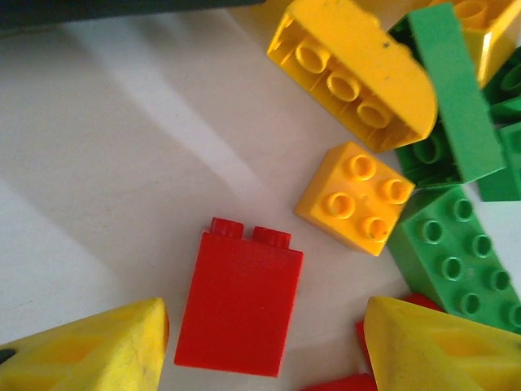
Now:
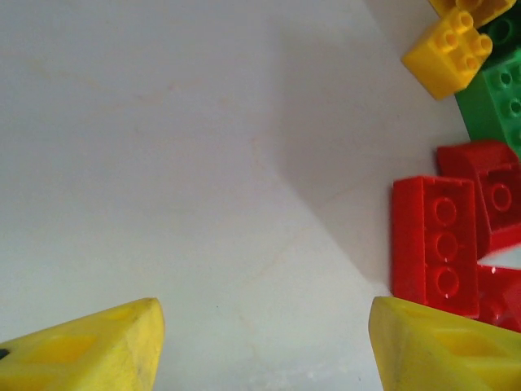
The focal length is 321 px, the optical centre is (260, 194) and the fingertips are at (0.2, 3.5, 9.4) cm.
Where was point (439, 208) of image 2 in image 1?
out of view
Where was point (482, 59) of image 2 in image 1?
[399, 208]
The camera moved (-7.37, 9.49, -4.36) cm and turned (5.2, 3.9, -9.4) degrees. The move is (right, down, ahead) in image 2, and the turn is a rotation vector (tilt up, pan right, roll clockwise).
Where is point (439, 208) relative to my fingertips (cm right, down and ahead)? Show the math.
Same point in image 1: out of view, so can't triangulate
Depth ≈ 14.9 cm
Right of the camera = (x − centre x) × depth / focal length = (439 − 260) × 14.9 / 321 = 8.3 cm
Down from the camera = (y − centre y) × depth / focal length = (208 − 194) × 14.9 / 321 = 0.6 cm
From the fingertips = (right, down, depth) − fingertips = (8.3, 0.6, 14.9) − (0.2, 3.5, 9.4) = (8.1, -2.9, 5.5) cm
Would the fingertips close on that exact spot? no
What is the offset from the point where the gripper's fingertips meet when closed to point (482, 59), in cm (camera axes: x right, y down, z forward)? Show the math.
Same point in image 1: (399, 208)
Lens distortion: small
Corrected for the turn = (399, 208) rotated by (-5.2, -3.9, 9.4) degrees = (369, 257)
Parallax in y = 257 − 59 = 198 px
Pixels from centre = 257 − 194 = 63 px
Depth = (focal length × move down − pixels from centre × move ahead) / parallax = (321 × 9.49 − 63 × (-4.36)) / 198 = (3046.29 − (-274.68)) / 198 = 3320.97 / 198 = 16.8 cm
Right of the camera ≈ 11.7 cm
Down from the camera ≈ -7.2 cm
From the fingertips = (right, down, depth) − fingertips = (11.7, -7.2, 16.8) − (0.2, 3.5, 9.4) = (11.5, -10.7, 7.4) cm
Would the fingertips close on that exact spot? no
